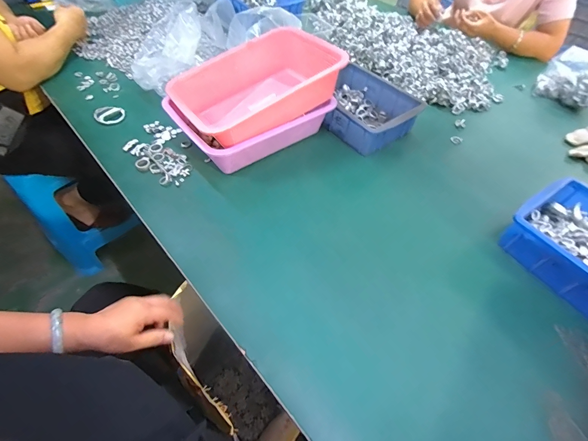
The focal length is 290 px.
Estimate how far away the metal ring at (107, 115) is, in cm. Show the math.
Edges: (93, 115), (125, 115)
Real size ~ 7.3 cm
Size in the image = 125 - 93 = 32 px
Distance from the camera = focal length * real size / size in the image = 290 * 7.3 / 32 = 66.2 cm
